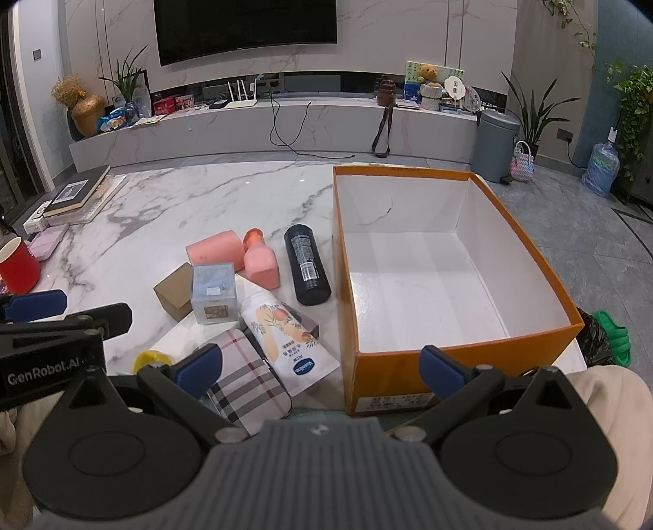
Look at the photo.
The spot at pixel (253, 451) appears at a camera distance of 47 millimeters.
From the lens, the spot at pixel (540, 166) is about 1851 millimeters away.
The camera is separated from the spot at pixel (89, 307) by 375 millimeters.
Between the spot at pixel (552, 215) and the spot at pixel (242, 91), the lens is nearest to the spot at pixel (552, 215).
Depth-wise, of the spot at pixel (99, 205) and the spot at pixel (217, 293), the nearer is the spot at pixel (217, 293).
